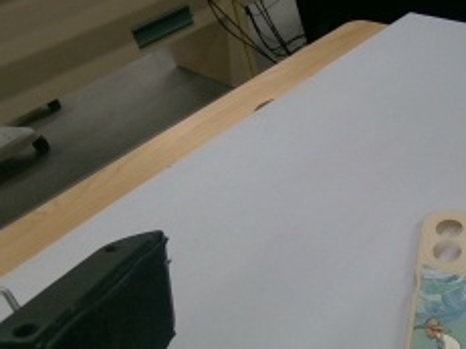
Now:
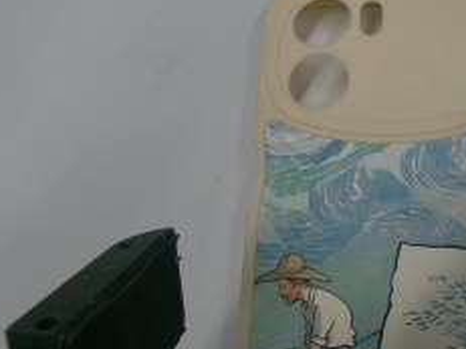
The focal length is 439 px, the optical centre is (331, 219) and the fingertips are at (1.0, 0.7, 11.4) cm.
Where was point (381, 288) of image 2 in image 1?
out of view
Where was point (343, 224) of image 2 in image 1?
[458, 309]
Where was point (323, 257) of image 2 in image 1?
[448, 321]
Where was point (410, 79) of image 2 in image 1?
out of view
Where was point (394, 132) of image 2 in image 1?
out of view
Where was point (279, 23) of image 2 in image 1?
[429, 227]
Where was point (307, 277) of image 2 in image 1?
[439, 328]
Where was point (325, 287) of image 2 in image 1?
[448, 333]
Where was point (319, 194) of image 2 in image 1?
[446, 296]
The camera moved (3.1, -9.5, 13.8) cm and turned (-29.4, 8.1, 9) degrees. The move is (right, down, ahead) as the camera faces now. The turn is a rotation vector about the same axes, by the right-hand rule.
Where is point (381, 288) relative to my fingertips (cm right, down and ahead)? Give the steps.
Same point in image 1: out of view, so can't triangulate
Estimated depth: about 11.9 cm
Right of the camera = (x - centre x) * depth / focal length = (381 - 331) * 11.9 / 439 = 1.4 cm
Down from the camera = (y - centre y) * depth / focal length = (288 - 219) * 11.9 / 439 = 1.9 cm
Offset = (right, down, depth) - fingertips = (1.4, 1.9, 11.9) - (1.0, 0.7, 11.4) = (0.4, 1.2, 0.5) cm
Would closing now pinch that exact spot? maybe
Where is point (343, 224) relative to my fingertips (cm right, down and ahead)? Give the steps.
Same point in image 1: (458, 309)
Lens distortion: small
With the camera's turn undone = (458, 309) rotated by (29.4, -8.1, -9) degrees = (390, 62)
Disparity in y = 62 - 224 = -162 px
Pixels from centre = 62 - 219 = -157 px
Depth = (focal length * move down - pixels from centre * move ahead) / disparity = (439 * (-9.5) - (-157) * 13.8) / (-162) = (-4170.5 - (-2166.6)) / (-162) = -2003.9 / (-162) = 12.4 cm
Right of the camera = (x - centre x) * depth / focal length = (343 - 331) * 12.4 / 439 = 0.3 cm
Down from the camera = (y - centre y) * depth / focal length = (224 - 219) * 12.4 / 439 = 0.1 cm
Offset = (right, down, depth) - fingertips = (0.3, 0.1, 12.4) - (1.0, 0.7, 11.4) = (-0.7, -0.6, 1.0) cm
Would closing now pinch that exact spot? maybe
